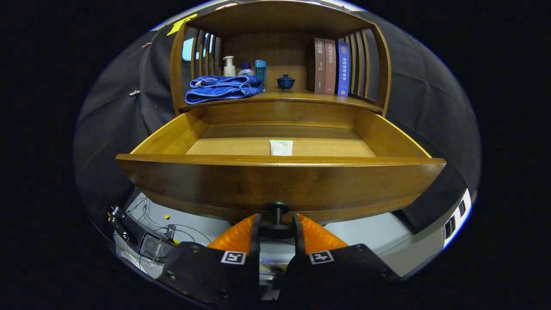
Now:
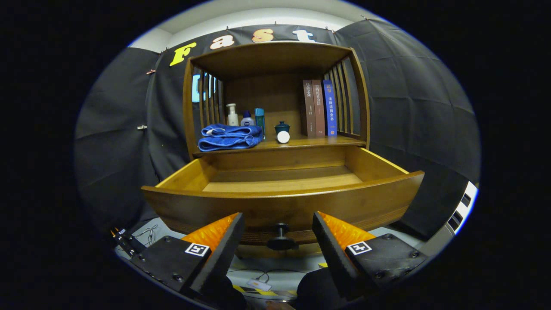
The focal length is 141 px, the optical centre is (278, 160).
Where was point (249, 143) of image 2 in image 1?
[245, 92]
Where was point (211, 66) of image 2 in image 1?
[208, 24]
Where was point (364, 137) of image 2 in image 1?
[381, 103]
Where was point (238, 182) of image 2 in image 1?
[229, 139]
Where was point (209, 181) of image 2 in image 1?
[198, 137]
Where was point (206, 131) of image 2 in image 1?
[195, 83]
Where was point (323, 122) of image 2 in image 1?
[334, 80]
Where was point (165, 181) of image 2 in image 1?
[142, 144]
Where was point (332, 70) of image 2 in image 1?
[348, 36]
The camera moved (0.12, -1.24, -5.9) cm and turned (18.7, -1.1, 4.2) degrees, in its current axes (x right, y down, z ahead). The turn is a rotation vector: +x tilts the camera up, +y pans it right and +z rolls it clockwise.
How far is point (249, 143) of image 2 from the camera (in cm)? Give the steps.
Match in image 1: (245, 92)
Lens distortion: too large to triangulate
Depth ≈ 36.2 cm
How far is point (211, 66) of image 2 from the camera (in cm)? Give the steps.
Match in image 1: (208, 24)
Lens distortion: too large to triangulate
Depth ≈ 37.1 cm
